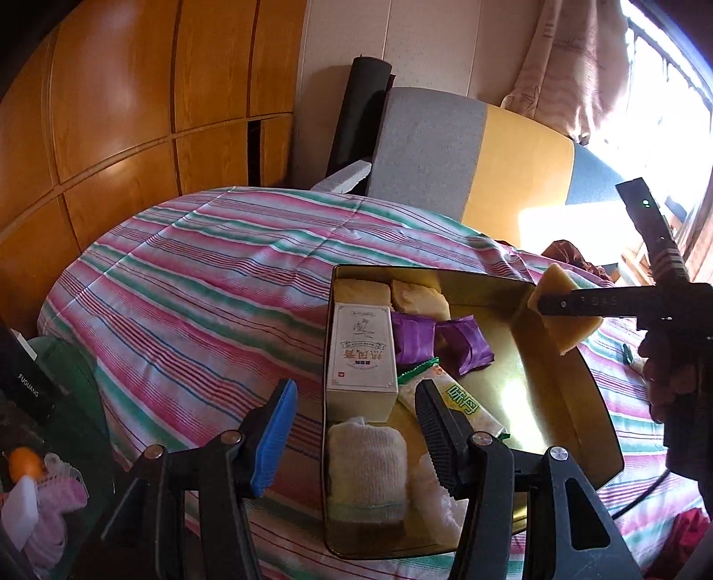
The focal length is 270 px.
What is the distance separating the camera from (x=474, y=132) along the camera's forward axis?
0.763m

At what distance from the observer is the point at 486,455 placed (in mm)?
65

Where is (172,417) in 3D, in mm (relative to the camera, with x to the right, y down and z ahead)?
(-165, 95, 195)

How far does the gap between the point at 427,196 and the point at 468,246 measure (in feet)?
1.789

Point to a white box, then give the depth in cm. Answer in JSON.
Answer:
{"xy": [361, 353], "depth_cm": 21.2}

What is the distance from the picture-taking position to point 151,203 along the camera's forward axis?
1.917 feet

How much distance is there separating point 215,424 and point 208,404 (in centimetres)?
2.2

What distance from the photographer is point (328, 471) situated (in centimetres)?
15.9

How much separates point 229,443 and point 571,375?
0.338 metres

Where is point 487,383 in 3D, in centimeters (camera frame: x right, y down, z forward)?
(14.2, 7.6, 26.4)

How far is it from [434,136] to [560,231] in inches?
24.06

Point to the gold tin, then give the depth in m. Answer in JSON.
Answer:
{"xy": [575, 402], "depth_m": 0.225}

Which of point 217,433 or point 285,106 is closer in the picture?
point 217,433

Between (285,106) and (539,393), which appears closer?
(539,393)

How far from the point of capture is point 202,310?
0.299 meters

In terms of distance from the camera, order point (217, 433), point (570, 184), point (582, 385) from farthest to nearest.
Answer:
point (570, 184) > point (582, 385) > point (217, 433)

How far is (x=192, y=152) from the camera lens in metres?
0.654

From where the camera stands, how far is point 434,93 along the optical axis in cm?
75.0

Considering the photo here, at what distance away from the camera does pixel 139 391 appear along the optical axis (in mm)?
203
